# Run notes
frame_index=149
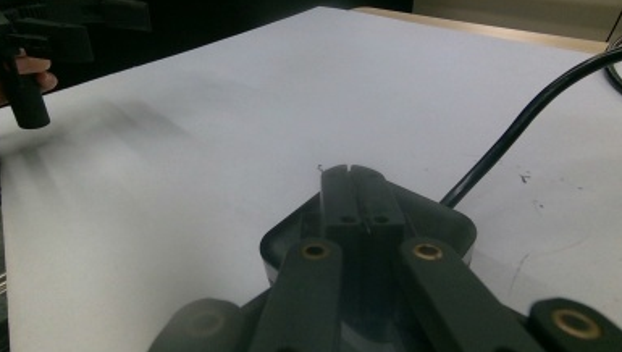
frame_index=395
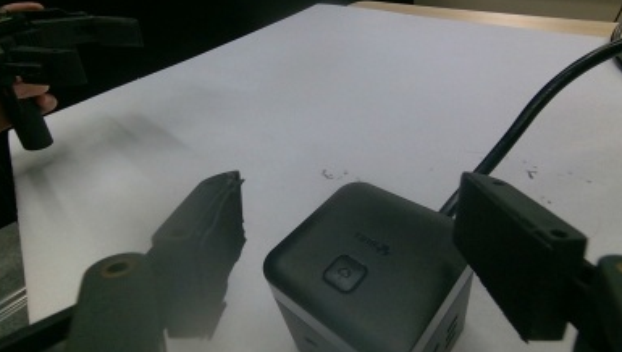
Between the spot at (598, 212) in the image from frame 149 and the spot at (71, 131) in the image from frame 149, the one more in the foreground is the spot at (598, 212) in the image from frame 149.
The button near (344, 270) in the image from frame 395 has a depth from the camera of 11.7 centimetres.
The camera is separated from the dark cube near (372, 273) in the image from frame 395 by 11.4 centimetres.
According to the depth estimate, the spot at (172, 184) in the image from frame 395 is 27.5 centimetres from the camera.
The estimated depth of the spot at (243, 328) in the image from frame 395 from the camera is 17.2 centimetres.
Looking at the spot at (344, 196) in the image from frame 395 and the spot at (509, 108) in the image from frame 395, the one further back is the spot at (509, 108) in the image from frame 395.
